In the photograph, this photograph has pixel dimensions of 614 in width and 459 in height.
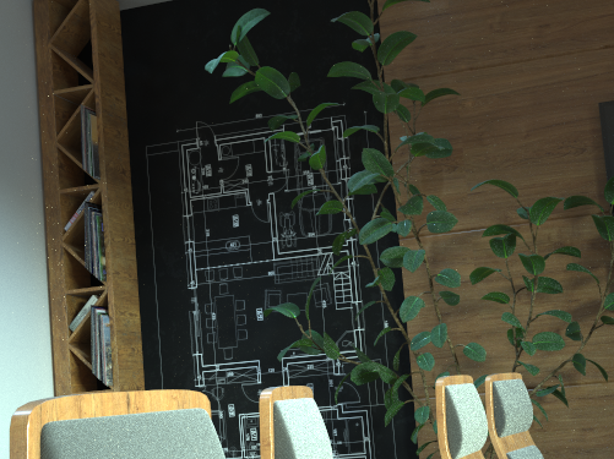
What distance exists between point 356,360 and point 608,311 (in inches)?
59.4

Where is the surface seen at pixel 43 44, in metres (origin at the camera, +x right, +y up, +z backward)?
(-1.61, 1.13, -6.83)

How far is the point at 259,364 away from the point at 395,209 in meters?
1.26

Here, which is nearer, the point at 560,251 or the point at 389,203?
the point at 560,251

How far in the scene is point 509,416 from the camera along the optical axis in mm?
3532

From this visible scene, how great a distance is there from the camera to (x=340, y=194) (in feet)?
21.7

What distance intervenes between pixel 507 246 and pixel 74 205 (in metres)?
2.77

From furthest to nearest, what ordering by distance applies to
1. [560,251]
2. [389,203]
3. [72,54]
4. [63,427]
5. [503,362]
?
[72,54], [389,203], [503,362], [560,251], [63,427]

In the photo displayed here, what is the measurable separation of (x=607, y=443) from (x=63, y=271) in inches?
131

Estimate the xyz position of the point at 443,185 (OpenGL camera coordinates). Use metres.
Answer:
(0.79, 0.26, -6.30)

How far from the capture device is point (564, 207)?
594 cm

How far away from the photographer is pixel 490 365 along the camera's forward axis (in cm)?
608

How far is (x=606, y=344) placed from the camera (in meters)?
5.89

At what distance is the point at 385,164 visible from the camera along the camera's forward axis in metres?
5.03

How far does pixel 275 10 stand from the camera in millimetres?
6885

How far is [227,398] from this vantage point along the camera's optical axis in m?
6.68

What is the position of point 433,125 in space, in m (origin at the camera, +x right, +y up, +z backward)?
(0.74, 0.61, -6.36)

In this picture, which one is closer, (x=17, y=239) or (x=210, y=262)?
(x=17, y=239)

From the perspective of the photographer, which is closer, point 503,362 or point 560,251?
point 560,251

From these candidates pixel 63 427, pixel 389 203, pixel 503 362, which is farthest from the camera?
pixel 389 203

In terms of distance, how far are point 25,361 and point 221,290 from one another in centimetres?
124

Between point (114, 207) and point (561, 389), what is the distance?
2850 mm

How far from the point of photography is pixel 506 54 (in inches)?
247
